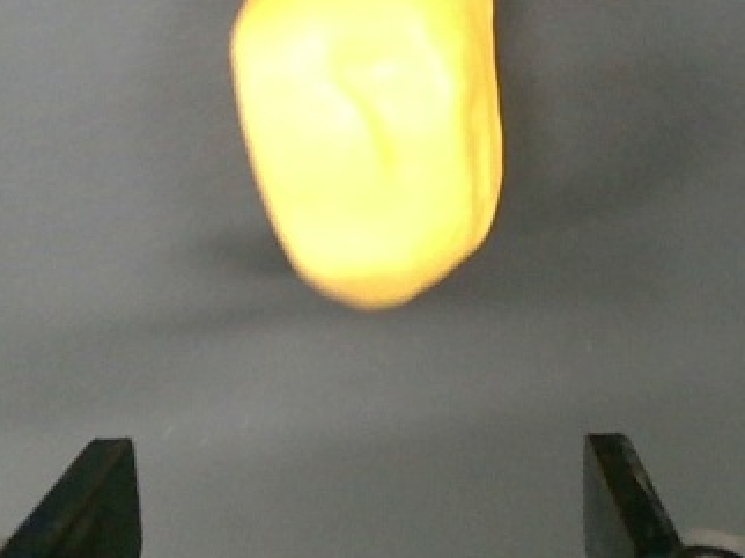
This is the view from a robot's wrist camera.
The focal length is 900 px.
How far off is the potato at pixel (364,96) from the hand's fingertips in centimetres? Digits only. -> 7.8
